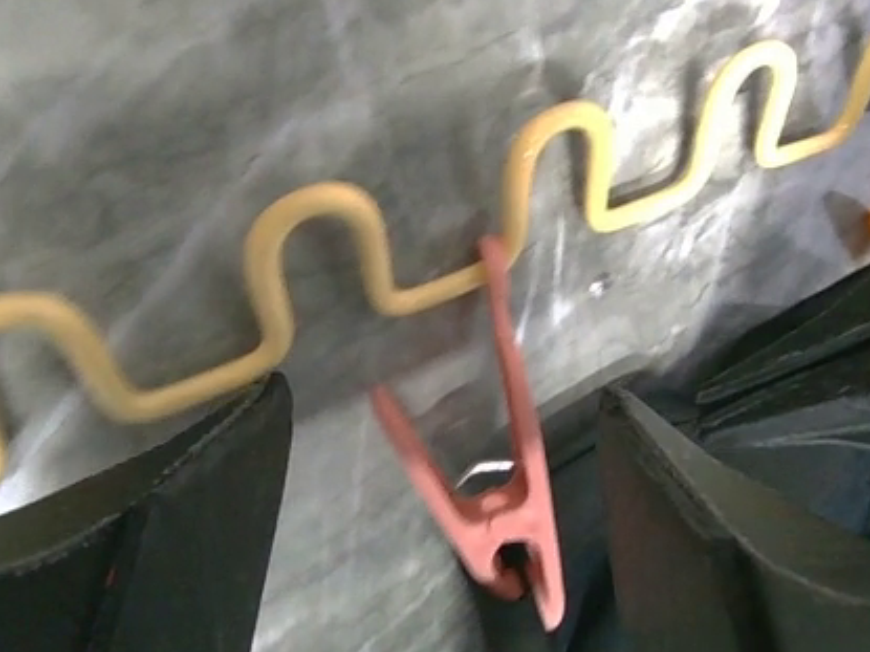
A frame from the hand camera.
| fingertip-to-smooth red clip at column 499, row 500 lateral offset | 0.011 meters right |
